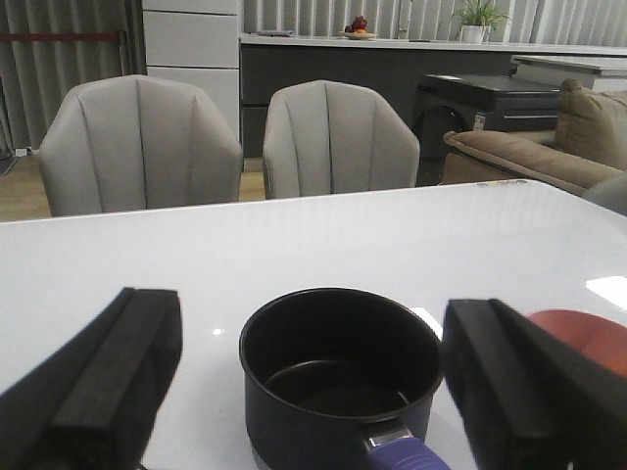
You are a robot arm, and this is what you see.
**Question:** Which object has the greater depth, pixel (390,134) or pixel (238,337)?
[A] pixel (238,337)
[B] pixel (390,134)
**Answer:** B

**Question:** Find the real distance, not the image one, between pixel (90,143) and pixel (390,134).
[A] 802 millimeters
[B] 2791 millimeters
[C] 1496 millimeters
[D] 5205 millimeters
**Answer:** A

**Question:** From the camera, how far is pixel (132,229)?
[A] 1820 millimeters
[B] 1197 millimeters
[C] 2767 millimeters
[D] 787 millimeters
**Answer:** D

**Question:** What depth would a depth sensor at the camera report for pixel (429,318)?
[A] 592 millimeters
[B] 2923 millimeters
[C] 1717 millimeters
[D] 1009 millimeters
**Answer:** A

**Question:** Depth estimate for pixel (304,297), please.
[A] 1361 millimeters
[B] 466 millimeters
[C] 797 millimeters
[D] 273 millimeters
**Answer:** B

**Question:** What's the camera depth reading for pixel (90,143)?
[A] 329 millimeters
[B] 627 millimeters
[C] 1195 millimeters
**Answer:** C

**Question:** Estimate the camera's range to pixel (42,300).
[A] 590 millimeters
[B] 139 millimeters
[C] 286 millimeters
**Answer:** A

